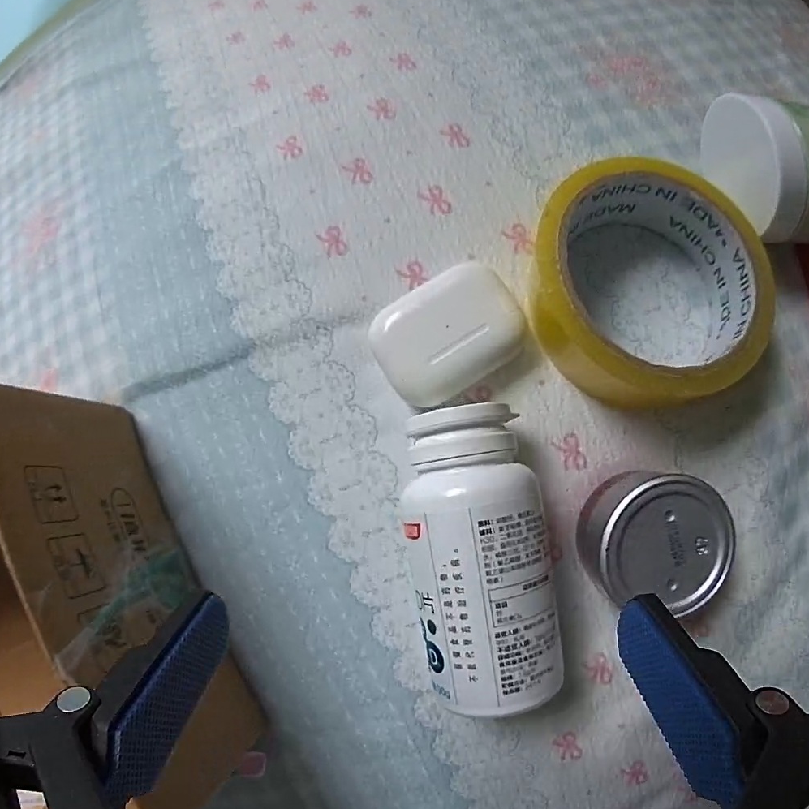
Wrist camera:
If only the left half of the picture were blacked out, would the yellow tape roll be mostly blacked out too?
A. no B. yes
A
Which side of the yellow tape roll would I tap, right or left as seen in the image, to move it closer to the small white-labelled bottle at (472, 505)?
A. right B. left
A
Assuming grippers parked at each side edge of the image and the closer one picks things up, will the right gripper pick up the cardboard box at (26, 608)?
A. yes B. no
B
